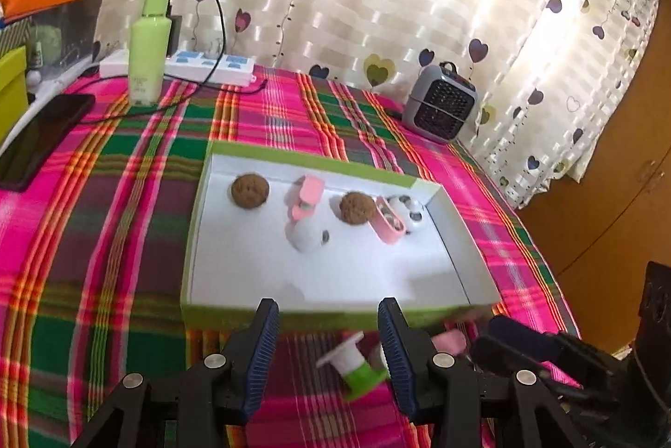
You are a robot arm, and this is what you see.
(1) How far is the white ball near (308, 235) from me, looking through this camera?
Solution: About 21.1 cm.
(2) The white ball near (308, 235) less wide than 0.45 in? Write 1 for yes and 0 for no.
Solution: 0
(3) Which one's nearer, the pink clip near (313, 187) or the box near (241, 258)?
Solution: The nearer one is the box.
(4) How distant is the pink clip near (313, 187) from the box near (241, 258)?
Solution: Straight line: 8.4 cm.
